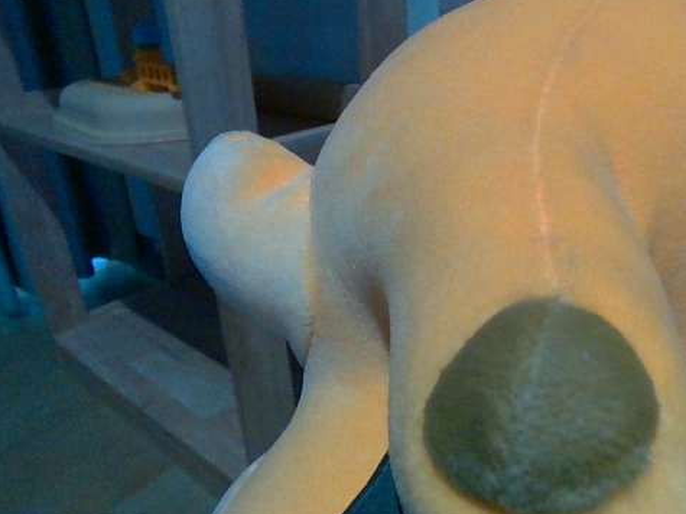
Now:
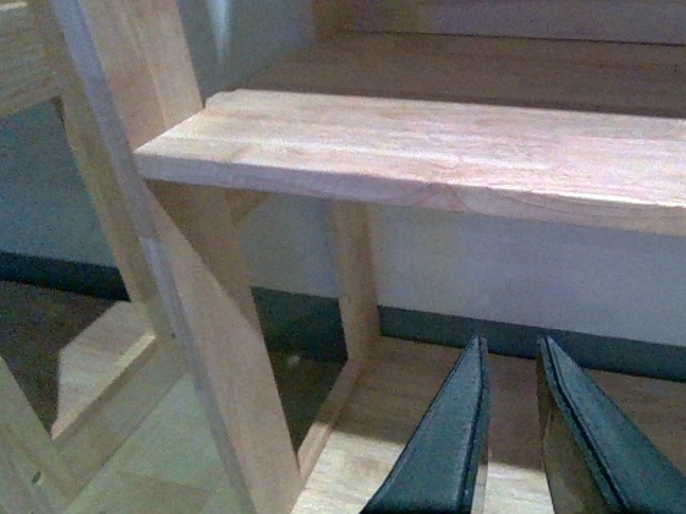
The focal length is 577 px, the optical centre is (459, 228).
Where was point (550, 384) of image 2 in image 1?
on the gripper
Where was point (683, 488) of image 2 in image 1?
on the gripper
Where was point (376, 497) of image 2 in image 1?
on the gripper
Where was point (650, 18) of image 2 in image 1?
out of view
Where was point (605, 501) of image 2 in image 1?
on the gripper
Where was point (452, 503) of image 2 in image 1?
on the gripper
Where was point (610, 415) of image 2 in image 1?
on the gripper
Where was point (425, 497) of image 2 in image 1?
on the gripper
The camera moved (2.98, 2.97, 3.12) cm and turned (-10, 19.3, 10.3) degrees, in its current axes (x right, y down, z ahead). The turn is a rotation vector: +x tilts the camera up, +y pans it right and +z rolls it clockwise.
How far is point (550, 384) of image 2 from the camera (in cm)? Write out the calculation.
In image 1: it moves with the camera, so can't triangulate
Depth by eye ≈ 8.6 cm
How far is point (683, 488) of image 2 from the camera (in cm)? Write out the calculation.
In image 1: it moves with the camera, so can't triangulate
Depth by eye ≈ 6.6 cm
